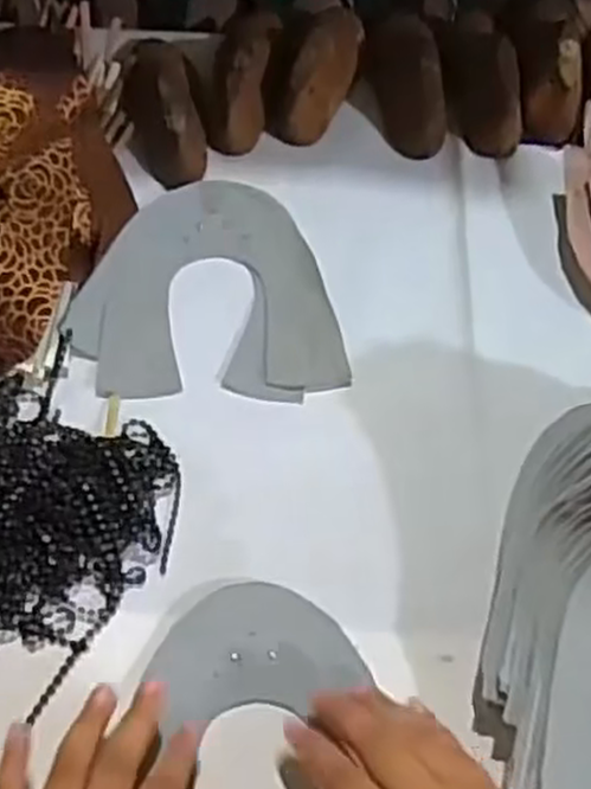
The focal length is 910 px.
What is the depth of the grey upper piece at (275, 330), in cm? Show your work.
Edges: (64, 321), (338, 321)
Actual size ≈ 17.7 cm
Size in pixels = 338 - 64 = 274 px
Distance = focal length × actual size / size in pixels = 910 × 17.7 / 274 = 58.8 cm
